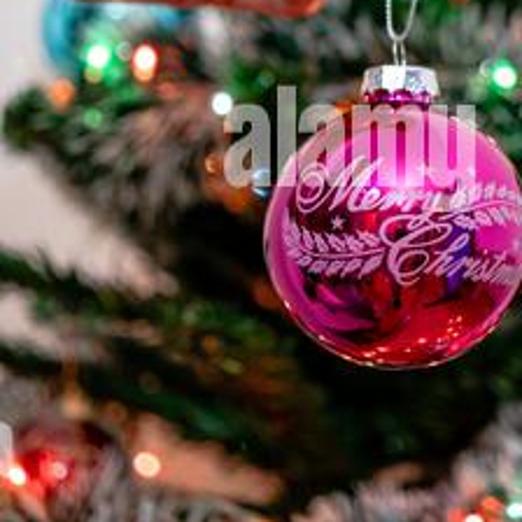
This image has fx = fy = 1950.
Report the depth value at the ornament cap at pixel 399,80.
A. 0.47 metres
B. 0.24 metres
A.
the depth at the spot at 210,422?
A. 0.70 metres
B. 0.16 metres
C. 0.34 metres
A.
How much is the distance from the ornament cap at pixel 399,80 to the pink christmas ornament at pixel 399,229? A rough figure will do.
0.05 metres
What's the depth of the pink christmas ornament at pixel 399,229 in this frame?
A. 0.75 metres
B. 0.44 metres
B.
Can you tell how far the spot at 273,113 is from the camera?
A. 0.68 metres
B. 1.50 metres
A.
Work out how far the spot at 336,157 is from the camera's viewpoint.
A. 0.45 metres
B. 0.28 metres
A.
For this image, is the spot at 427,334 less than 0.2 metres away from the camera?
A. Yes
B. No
B.
